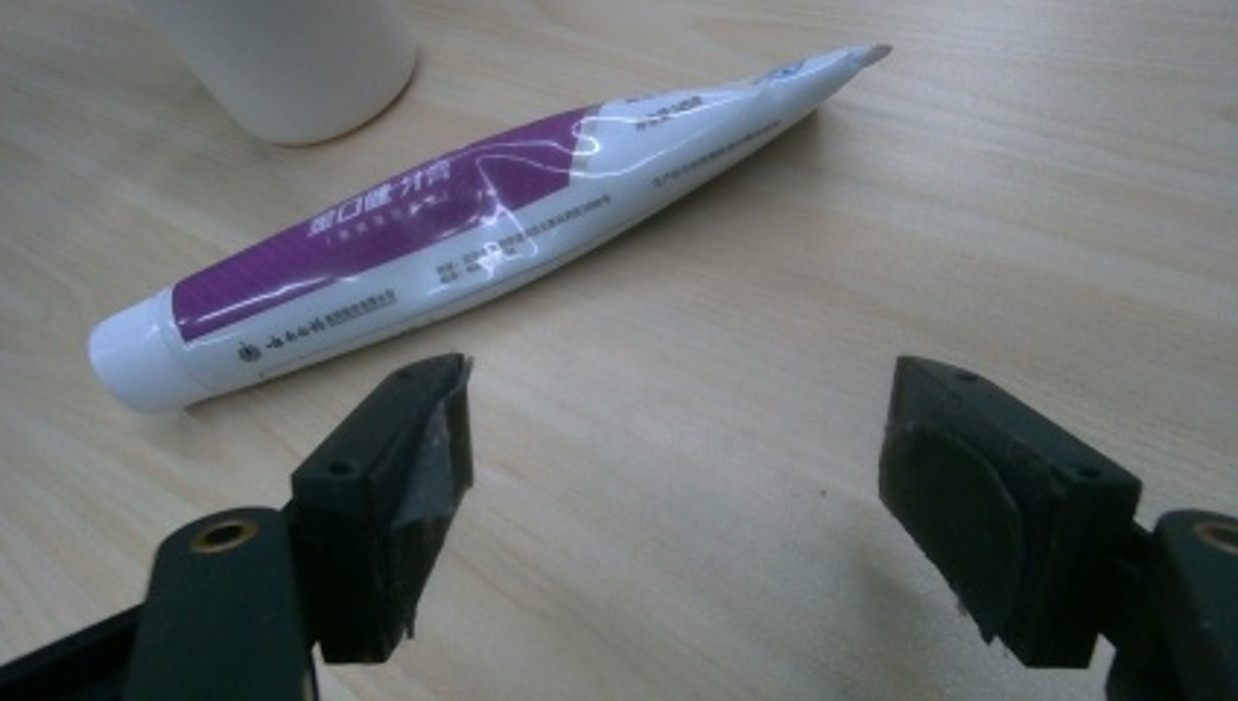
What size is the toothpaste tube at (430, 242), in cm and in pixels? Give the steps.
Actual span ≈ 19.6 cm
Edges: (107, 383), (880, 47)
Apparent span = √((880 − 107)² + (383 − 47)²) = 843 px
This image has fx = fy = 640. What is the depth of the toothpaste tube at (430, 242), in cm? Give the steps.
Distance from the camera = focal length × actual span ÷ apparent span = 640 × 19.6 ÷ 843 = 14.9 cm
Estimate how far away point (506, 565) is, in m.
0.130
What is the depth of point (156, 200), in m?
0.225
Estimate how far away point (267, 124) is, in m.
0.211
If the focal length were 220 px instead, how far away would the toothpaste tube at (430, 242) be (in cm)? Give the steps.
Distance from the camera = focal length × actual span ÷ apparent span = 220 × 19.6 ÷ 843 = 5.1 cm
